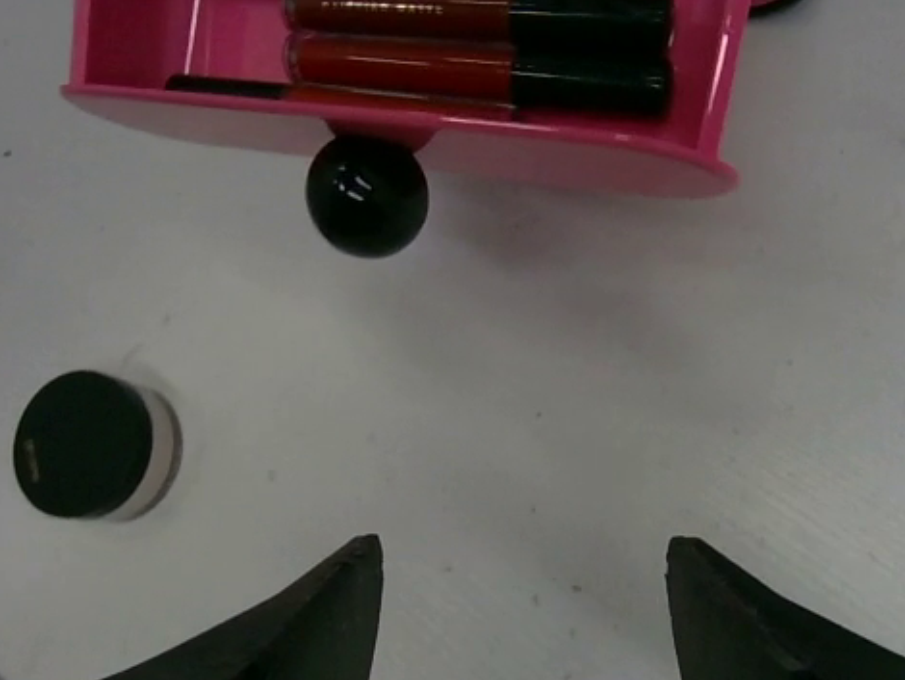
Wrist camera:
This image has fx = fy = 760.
How wide is the round dark compact at column 99, row 440 from the gripper's point of view? Measure in inches. Leave out the unit. 2.6
